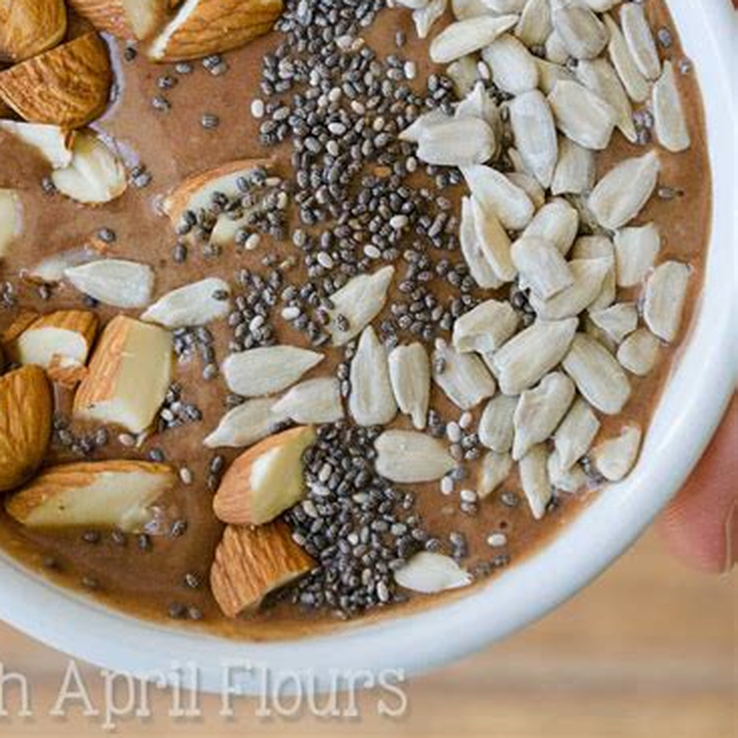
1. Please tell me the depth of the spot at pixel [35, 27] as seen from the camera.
Around 11.2 in.
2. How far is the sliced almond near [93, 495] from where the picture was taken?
I'd estimate 11.2 in.
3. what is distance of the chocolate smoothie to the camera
Depth: 11.2 in.
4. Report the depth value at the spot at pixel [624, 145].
About 11.4 in.
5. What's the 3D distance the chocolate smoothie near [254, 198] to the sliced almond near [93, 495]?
It's about 1.6 in.
